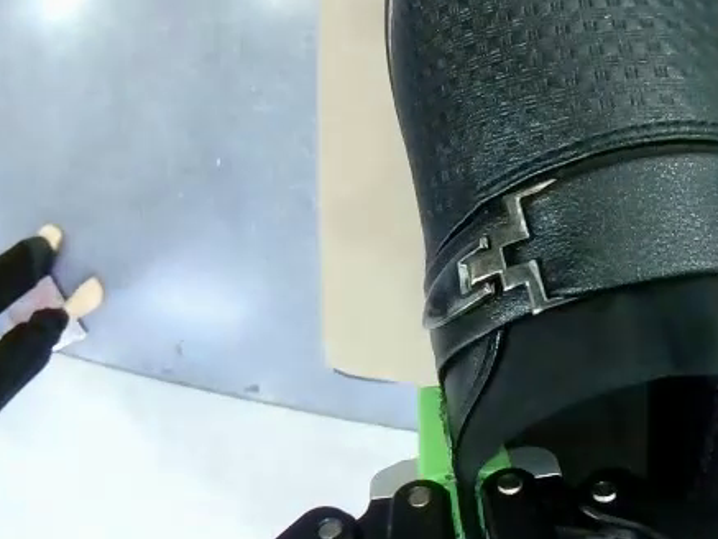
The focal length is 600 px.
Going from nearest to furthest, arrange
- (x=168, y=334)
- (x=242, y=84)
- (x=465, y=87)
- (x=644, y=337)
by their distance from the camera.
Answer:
1. (x=644, y=337)
2. (x=465, y=87)
3. (x=242, y=84)
4. (x=168, y=334)

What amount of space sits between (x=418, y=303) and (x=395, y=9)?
0.910 ft

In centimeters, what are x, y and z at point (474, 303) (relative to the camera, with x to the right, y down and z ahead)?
(2.2, 0.6, 11.1)

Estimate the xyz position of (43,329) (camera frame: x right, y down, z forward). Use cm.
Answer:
(-95.9, 18.0, 163.6)

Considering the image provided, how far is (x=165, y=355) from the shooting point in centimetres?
178.3

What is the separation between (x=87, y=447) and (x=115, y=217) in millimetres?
1044

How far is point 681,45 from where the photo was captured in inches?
3.77

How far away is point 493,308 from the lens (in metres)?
0.11

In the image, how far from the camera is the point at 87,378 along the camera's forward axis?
1.92m

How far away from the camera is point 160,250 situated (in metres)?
1.60

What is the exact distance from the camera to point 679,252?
90 mm

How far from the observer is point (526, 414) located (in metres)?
0.11

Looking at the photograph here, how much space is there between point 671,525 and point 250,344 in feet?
5.30

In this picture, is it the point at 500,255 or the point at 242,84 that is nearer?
the point at 500,255

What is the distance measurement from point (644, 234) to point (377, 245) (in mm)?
292

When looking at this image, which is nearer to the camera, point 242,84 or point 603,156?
point 603,156

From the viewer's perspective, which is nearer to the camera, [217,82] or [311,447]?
[217,82]

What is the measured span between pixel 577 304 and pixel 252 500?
2.05 meters

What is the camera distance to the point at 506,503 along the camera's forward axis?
0.10 meters

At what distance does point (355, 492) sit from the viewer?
178.8 cm

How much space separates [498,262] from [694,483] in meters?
0.08

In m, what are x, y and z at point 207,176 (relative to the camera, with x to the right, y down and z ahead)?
(-0.378, -0.232, 1.450)

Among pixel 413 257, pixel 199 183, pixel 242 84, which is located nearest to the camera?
pixel 413 257
